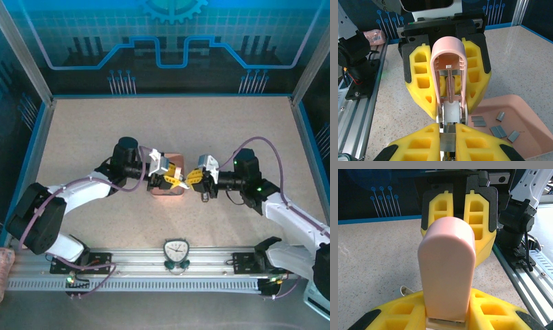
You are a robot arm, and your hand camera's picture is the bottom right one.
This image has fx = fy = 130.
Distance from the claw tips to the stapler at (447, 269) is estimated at 2.1 in.
